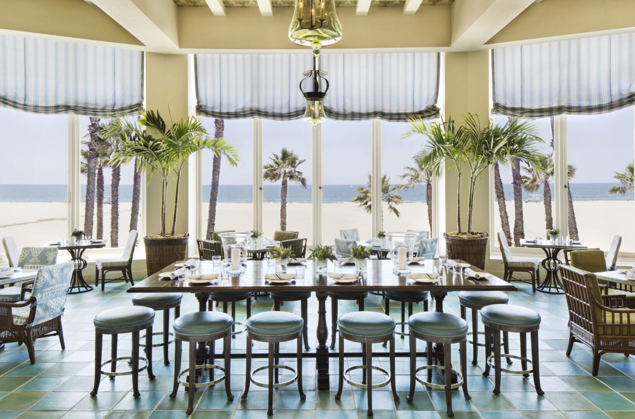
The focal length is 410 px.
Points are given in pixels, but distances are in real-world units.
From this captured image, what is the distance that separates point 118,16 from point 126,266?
3384 millimetres

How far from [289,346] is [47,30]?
5379 mm

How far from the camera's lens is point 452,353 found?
3.53 metres

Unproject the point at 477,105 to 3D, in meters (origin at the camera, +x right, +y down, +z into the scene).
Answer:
(2.52, -1.63, 6.48)

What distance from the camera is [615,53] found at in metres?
6.08

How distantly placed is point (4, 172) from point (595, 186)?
381 inches

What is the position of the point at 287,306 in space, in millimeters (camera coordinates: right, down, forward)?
(-366, 1197, 5074)

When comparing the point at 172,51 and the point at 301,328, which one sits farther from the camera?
the point at 172,51

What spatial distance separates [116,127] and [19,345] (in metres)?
3.18

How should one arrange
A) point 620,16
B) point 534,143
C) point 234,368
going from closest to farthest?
1. point 234,368
2. point 620,16
3. point 534,143

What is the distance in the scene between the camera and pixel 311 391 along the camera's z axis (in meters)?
2.90

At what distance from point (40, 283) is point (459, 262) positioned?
135 inches

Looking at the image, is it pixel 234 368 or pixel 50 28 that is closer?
pixel 234 368

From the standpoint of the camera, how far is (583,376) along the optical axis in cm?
311

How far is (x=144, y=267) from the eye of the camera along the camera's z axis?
21.7ft

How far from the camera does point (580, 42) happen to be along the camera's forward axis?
6219 millimetres

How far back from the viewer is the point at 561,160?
21.4 ft

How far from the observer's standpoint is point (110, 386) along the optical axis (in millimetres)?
2988

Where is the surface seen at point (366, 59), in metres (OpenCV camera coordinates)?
(0.80, -2.45, 6.72)

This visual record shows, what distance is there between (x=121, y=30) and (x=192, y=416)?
18.2ft

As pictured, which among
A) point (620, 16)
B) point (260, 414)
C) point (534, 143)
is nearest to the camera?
point (260, 414)

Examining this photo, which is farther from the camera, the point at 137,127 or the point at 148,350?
the point at 137,127

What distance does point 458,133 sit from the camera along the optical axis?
6062 millimetres
